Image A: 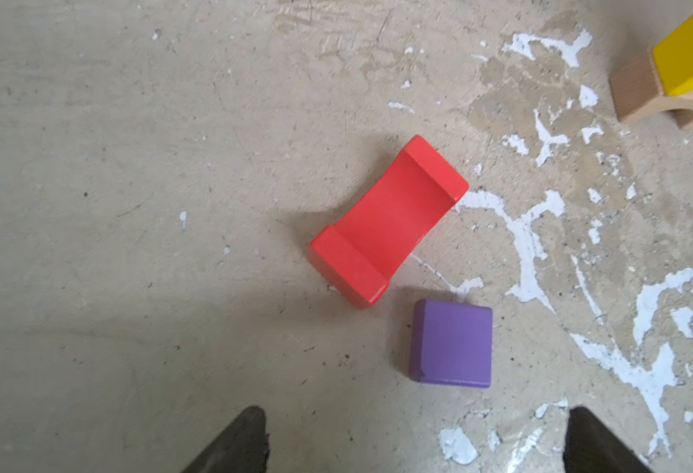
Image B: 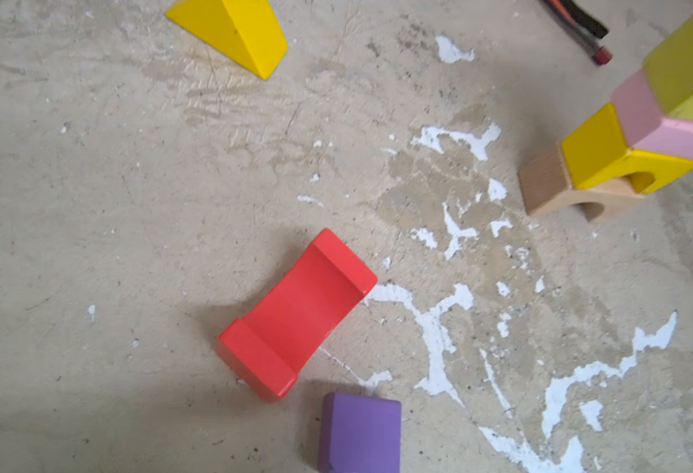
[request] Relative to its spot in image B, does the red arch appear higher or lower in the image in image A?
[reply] Higher.
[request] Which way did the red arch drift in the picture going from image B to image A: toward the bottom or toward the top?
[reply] Toward the top.
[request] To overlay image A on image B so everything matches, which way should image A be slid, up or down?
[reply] Down.
